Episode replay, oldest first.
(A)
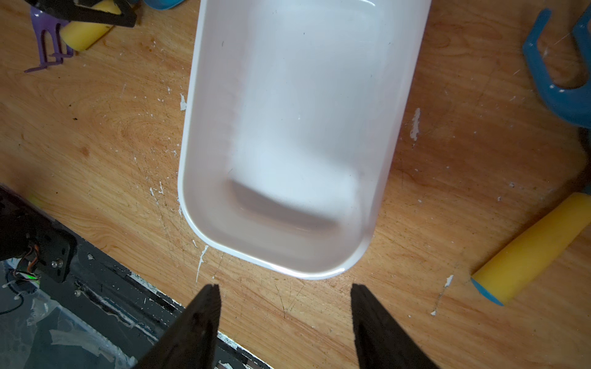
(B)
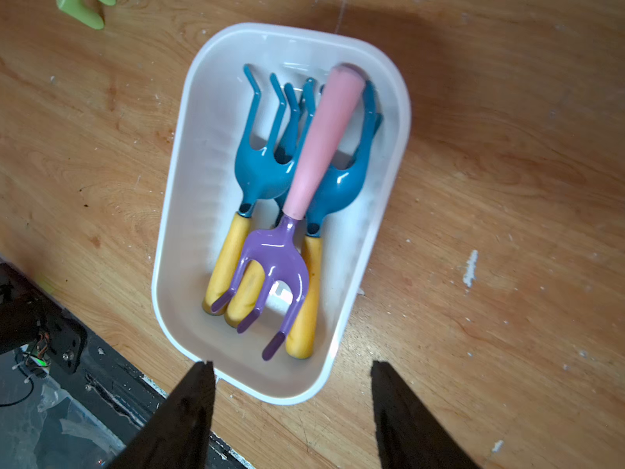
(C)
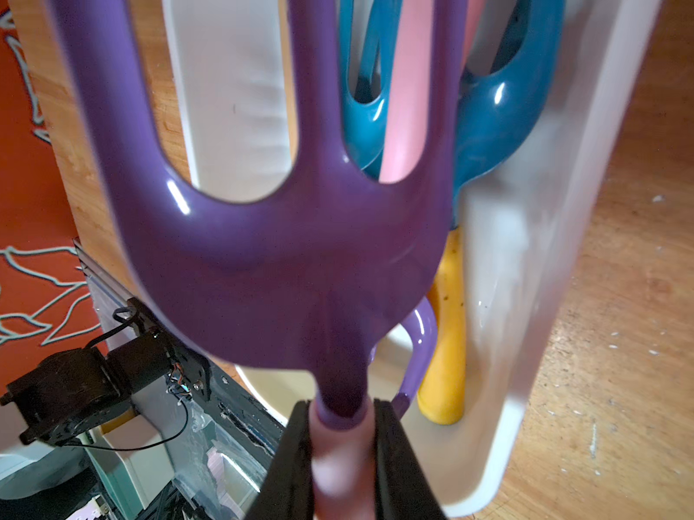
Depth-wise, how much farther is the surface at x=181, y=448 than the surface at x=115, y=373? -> approx. 229 mm
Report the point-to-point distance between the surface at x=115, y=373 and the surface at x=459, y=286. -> approx. 433 mm
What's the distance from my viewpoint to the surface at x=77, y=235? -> approx. 566 mm
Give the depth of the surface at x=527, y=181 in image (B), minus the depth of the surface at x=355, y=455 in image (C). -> 128 mm
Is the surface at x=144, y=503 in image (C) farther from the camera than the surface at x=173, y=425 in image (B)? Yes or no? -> yes
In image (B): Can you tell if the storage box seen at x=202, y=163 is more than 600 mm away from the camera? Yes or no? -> no
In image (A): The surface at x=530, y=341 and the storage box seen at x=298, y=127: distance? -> approx. 278 mm
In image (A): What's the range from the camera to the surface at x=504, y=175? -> approx. 179 mm
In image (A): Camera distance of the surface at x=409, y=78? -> approx. 134 mm
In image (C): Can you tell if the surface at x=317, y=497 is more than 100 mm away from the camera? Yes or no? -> no
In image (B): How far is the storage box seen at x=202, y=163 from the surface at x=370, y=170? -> approx. 146 mm
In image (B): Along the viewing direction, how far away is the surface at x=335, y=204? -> approx. 212 mm
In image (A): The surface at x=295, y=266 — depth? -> approx. 166 mm
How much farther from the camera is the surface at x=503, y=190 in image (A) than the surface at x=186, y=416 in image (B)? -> 108 mm
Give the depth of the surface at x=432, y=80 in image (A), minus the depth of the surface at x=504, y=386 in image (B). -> -35 mm
